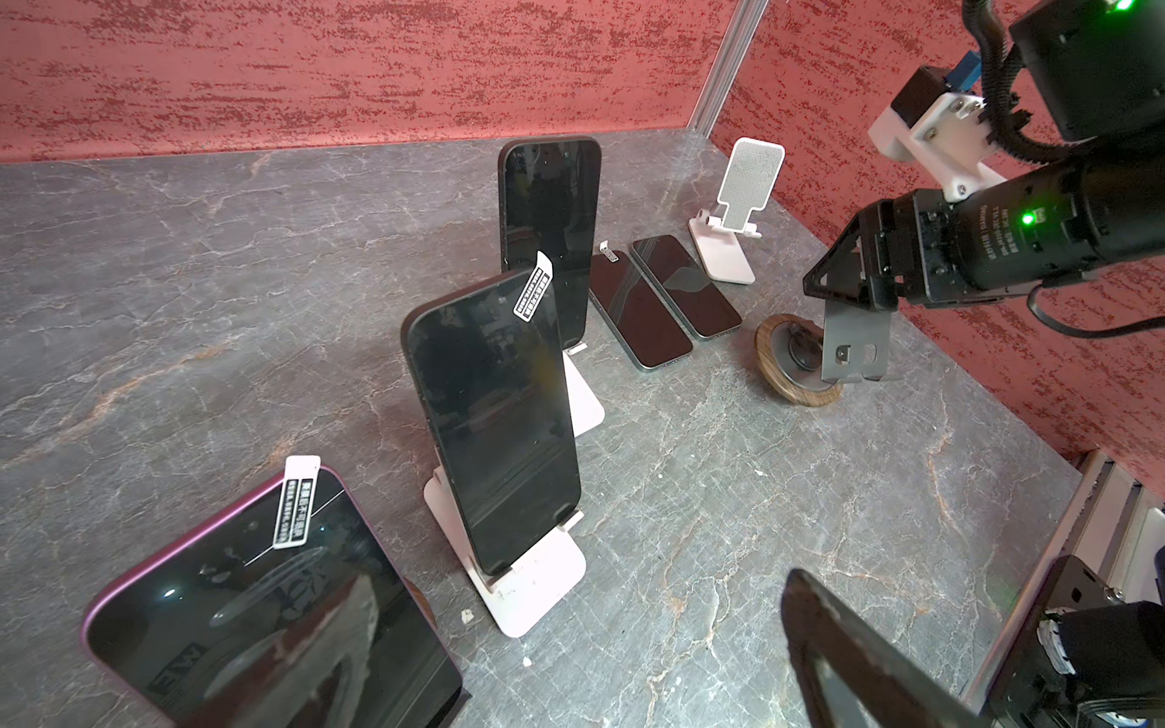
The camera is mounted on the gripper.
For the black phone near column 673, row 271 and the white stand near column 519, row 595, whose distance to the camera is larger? The black phone
